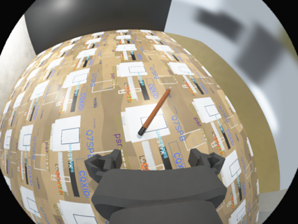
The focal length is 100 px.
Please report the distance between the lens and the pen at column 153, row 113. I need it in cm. From the viewpoint of this photo, the pen at column 153, row 113 is 17.6 cm away.
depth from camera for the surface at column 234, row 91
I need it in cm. The surface at column 234, row 91 is at a depth of 185.9 cm.
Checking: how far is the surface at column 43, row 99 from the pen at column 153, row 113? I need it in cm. Between the surface at column 43, row 99 and the pen at column 153, row 113, the distance is 29.8 cm.
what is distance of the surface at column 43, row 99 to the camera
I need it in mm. In camera coordinates, the surface at column 43, row 99 has a depth of 158 mm.
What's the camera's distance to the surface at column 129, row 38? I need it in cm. The surface at column 129, row 38 appears at a camera distance of 39.1 cm.
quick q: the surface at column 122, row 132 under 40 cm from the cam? Yep
